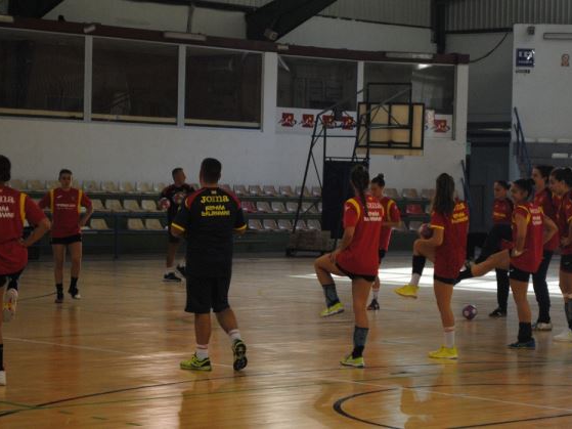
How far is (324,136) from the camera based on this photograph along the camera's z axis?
27.5 m

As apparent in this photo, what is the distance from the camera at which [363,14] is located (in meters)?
35.6

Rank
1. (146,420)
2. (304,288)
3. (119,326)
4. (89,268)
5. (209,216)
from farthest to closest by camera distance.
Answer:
(89,268)
(304,288)
(119,326)
(209,216)
(146,420)

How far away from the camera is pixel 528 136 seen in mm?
34660

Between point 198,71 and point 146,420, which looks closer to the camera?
point 146,420

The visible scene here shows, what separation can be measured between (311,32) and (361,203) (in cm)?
2437

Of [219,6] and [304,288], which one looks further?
[219,6]

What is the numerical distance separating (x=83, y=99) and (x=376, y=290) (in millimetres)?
14497

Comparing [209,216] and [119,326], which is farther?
[119,326]

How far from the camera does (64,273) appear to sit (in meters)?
21.7

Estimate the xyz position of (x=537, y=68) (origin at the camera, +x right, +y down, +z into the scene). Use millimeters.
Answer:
(7807, -4538, 34629)

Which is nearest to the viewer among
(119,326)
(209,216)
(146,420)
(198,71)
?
(146,420)

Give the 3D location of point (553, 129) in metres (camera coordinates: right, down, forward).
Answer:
(8.29, -2.64, 34.66)

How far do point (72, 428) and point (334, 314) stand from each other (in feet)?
25.3

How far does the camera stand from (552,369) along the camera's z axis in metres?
10.6

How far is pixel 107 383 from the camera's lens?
918 cm

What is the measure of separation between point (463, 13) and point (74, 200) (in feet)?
78.4

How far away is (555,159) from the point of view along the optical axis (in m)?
33.7

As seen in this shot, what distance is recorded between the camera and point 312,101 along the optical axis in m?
32.0

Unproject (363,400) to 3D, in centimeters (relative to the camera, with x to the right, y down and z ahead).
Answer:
(60, 144, 864)

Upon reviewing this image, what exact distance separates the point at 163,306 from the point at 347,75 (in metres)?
17.8

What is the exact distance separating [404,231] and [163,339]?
2137 centimetres

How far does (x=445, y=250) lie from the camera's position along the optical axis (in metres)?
11.0
